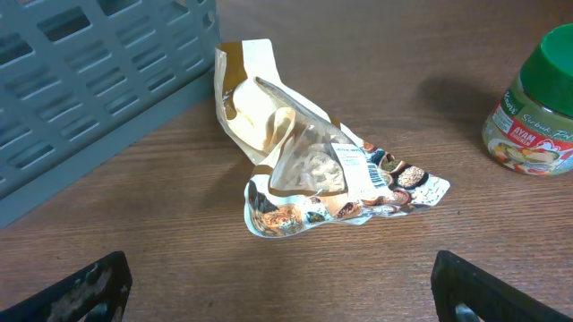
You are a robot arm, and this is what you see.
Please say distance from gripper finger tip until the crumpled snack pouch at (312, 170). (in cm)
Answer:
8.9 cm
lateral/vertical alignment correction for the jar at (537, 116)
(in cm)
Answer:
right: 16.1 cm / up: 2.0 cm
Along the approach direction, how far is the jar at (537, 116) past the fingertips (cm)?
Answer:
10.8 cm
